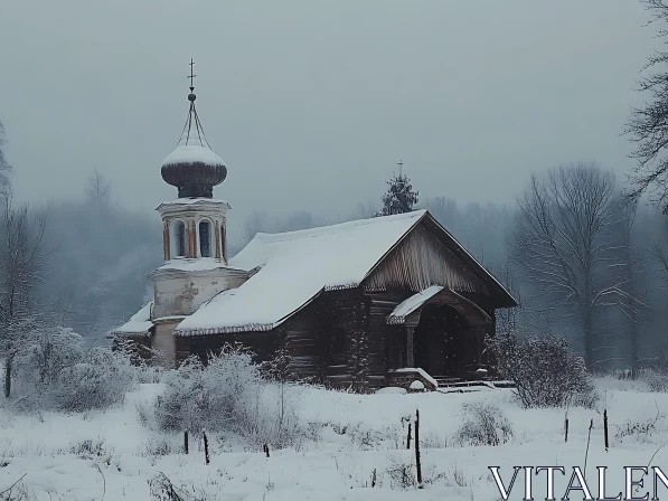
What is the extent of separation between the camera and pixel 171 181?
36.2 metres

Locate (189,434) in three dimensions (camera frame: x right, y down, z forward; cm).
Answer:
(-318, 405, 2024)

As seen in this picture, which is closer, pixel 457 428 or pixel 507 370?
pixel 457 428

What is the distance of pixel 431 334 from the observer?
107 feet

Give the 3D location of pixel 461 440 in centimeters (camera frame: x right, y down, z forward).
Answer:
(242, 361, 1743)

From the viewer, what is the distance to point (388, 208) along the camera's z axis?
187 ft

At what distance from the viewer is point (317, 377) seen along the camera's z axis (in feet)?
95.2

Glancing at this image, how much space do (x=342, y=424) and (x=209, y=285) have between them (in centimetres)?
1519

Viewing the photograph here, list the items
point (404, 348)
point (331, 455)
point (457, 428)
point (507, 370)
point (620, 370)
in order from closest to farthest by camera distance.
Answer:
point (331, 455) → point (457, 428) → point (507, 370) → point (404, 348) → point (620, 370)

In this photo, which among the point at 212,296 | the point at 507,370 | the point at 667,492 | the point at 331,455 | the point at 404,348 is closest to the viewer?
the point at 667,492

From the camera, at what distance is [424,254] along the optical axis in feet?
99.3

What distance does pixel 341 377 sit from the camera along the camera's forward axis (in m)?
28.4

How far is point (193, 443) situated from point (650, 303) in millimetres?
40686

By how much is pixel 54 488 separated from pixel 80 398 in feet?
40.4

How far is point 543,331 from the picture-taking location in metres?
54.2

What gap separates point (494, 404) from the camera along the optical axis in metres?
23.4

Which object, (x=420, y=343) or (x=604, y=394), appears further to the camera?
(x=420, y=343)

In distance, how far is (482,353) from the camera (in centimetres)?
3081

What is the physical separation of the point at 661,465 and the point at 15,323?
17976 millimetres

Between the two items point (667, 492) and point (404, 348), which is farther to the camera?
point (404, 348)

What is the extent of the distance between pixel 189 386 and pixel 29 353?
4.68m

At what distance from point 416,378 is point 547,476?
17.5 metres

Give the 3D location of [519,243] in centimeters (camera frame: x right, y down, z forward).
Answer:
(1108, -43, 5466)
